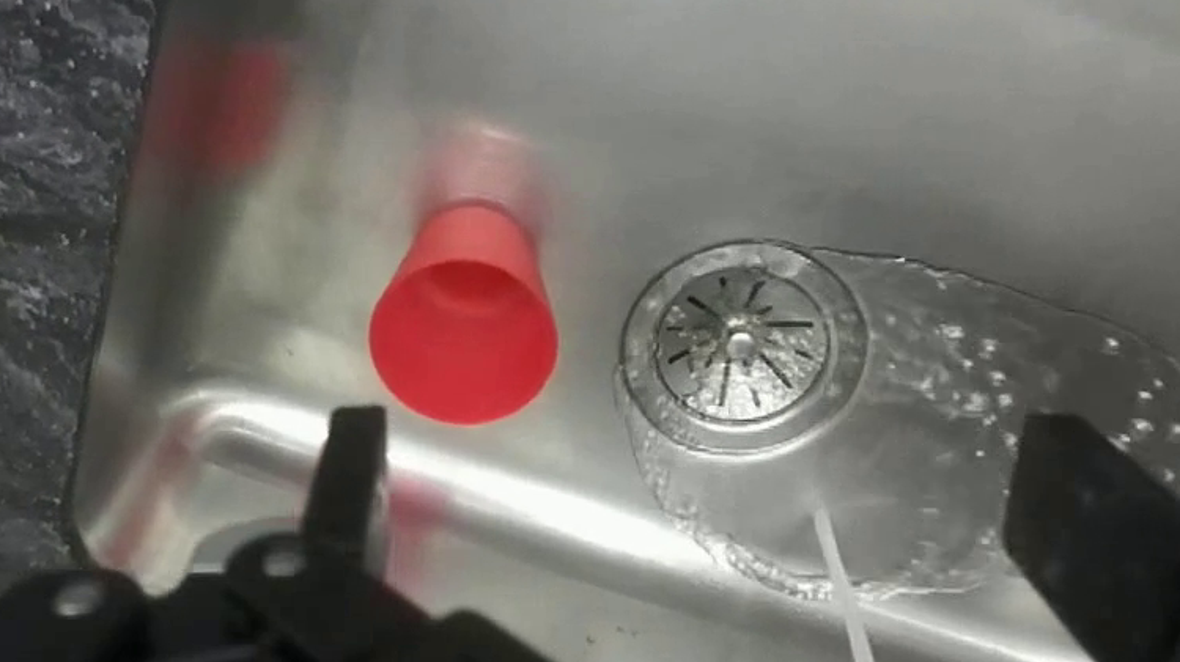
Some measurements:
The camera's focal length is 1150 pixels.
<question>In the photo, is the red cup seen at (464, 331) further right or further left than the drain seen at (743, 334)? Format: JSON</question>
<answer>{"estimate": "left"}</answer>
<question>Is a gripper opening of 20 centimeters too small to fit around the drain? Format: JSON</question>
<answer>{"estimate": false}</answer>
